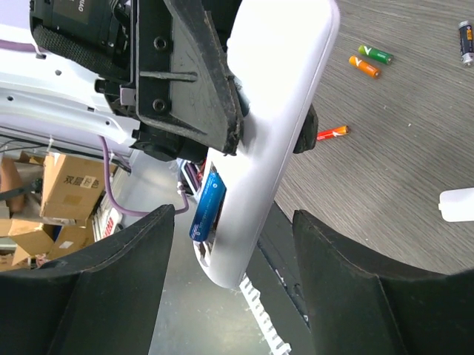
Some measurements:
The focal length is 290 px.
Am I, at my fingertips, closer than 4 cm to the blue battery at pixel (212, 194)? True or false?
true
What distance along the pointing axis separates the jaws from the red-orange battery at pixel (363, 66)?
8.9 in
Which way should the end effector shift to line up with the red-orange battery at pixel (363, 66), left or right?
right
